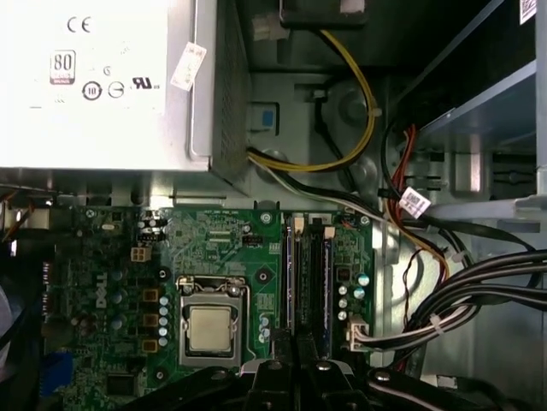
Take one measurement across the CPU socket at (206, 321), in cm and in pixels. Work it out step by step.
Real span: about 4.7 cm
Opposite edges: (180, 321), (245, 321)
Apparent span = 245 - 180 = 65 px
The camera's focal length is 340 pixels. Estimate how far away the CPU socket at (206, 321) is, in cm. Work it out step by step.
Depth = focal length * real span / apparent span = 340 * 4.7 / 65 = 24.6 cm
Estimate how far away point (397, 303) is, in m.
0.257
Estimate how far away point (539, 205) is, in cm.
11.1
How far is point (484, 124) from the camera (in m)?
0.179
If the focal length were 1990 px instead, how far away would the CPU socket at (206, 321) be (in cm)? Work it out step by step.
Depth = focal length * real span / apparent span = 1990 * 4.7 / 65 = 143.9 cm
